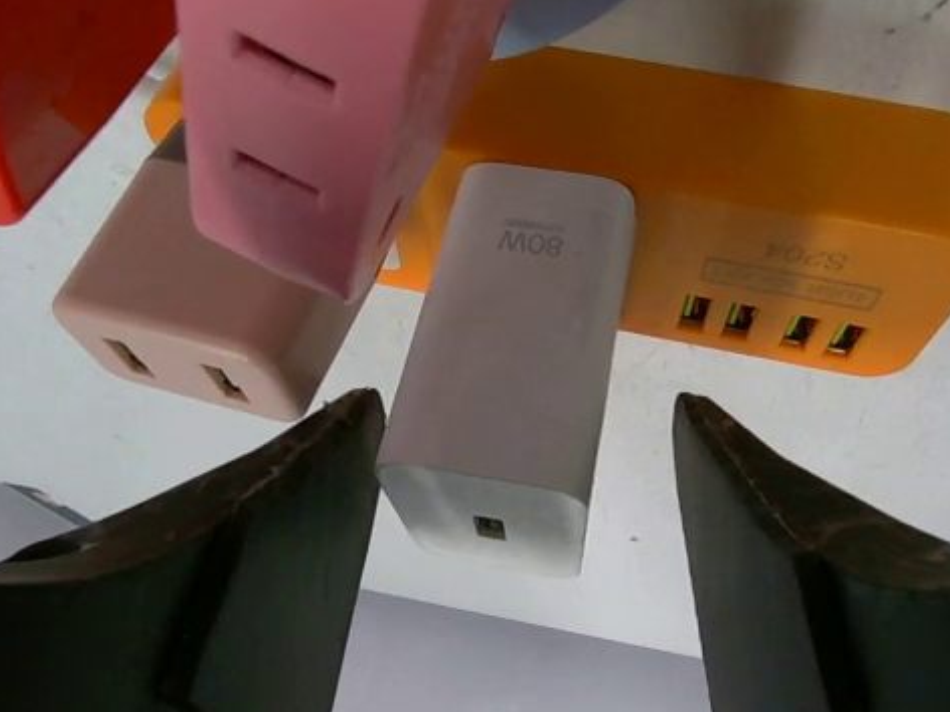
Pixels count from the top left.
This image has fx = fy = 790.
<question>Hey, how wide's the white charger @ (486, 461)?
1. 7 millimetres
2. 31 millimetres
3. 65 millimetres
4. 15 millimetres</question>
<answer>2.</answer>
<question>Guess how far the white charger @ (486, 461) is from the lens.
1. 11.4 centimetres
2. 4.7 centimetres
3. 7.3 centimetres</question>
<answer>1.</answer>
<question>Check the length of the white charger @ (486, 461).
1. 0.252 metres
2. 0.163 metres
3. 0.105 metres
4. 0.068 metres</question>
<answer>4.</answer>
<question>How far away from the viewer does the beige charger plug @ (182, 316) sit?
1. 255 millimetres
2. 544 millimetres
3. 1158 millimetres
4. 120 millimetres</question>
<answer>4.</answer>
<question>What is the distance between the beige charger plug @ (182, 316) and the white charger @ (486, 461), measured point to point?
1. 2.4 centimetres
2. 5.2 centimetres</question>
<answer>2.</answer>
